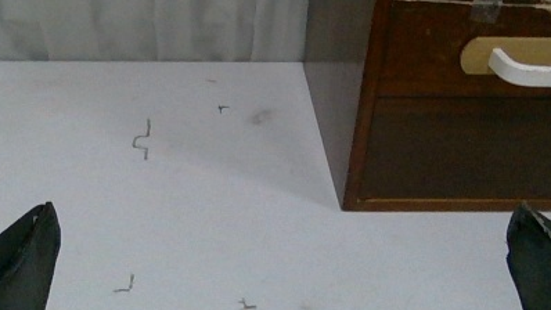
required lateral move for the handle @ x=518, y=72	right
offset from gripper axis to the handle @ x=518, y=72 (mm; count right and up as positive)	203, -113
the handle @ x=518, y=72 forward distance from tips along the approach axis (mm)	269
